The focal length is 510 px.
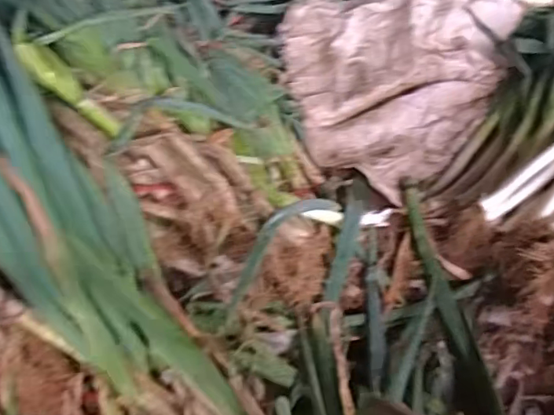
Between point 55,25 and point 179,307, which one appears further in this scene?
point 55,25

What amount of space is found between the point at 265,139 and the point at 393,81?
452 millimetres

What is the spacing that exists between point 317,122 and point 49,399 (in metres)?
0.716

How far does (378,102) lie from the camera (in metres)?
1.216

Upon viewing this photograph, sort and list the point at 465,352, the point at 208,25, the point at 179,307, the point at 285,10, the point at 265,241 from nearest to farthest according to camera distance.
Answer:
the point at 265,241 → the point at 179,307 → the point at 465,352 → the point at 208,25 → the point at 285,10

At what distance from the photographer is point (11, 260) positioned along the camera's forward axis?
2.372ft

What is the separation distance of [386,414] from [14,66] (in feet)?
2.447

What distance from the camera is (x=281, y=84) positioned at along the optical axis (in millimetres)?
1157

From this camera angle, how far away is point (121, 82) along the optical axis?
833mm

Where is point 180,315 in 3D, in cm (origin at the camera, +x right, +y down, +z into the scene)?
(-12.7, 15.0, 73.5)

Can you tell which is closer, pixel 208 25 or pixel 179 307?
pixel 179 307

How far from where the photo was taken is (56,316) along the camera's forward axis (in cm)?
72.6

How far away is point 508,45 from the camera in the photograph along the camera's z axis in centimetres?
135.0

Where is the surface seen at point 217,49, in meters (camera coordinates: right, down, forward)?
(-0.104, -0.297, 0.999)

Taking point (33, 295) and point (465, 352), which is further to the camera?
point (465, 352)

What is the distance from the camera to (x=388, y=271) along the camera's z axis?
3.026 feet

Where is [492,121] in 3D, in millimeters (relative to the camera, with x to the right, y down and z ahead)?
(525, -210, 1168)

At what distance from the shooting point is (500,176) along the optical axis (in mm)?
1030

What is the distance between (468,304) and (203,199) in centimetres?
50.6

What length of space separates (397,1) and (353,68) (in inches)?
10.10

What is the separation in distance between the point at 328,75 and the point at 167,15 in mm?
437

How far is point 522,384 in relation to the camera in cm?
77.1

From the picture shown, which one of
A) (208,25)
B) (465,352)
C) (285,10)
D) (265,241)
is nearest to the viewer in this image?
(265,241)
